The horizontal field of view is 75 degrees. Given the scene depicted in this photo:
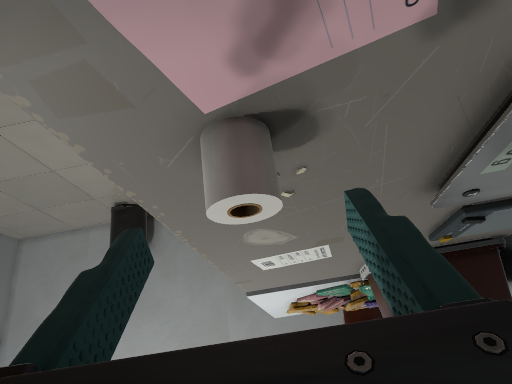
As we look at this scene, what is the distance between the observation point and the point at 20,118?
144.9cm

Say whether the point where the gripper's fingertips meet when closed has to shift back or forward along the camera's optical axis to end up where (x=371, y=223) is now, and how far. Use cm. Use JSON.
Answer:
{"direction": "back", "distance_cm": 3.5}

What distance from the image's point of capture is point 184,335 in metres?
2.191

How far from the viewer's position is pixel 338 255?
690 millimetres

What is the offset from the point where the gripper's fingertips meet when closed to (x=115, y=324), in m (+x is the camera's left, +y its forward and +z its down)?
(0.043, -0.037, 0.029)

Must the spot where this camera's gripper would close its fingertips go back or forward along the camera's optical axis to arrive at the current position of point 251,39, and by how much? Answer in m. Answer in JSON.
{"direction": "forward", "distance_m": 0.027}

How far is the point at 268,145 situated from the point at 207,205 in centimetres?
6.2

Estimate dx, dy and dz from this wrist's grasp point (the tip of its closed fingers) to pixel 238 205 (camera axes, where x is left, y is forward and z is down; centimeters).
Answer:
(0.7, 7.1, -0.7)

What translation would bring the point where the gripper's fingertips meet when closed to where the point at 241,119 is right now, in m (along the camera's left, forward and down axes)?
(0.005, 0.083, -0.067)

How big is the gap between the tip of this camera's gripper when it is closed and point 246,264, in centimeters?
51.3

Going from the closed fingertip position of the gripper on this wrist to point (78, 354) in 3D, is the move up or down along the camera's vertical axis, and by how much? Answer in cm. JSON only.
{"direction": "down", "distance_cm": 2.9}

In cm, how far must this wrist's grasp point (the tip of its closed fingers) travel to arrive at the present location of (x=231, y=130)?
9.9

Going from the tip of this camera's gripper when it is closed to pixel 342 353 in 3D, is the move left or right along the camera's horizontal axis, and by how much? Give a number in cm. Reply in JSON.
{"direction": "right", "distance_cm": 2.0}

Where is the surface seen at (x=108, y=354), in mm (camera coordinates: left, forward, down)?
(47, 106, 52)

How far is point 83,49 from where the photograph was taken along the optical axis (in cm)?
17.1

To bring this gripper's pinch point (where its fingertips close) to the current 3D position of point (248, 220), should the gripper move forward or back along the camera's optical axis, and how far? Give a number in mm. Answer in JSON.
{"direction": "forward", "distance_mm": 101}

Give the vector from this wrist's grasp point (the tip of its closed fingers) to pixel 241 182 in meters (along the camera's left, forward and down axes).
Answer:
(0.004, 0.061, -0.022)

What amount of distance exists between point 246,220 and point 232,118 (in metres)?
0.076

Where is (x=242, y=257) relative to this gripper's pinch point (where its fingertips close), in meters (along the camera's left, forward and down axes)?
(0.019, 0.444, 0.101)

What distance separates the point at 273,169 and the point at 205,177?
0.048 m
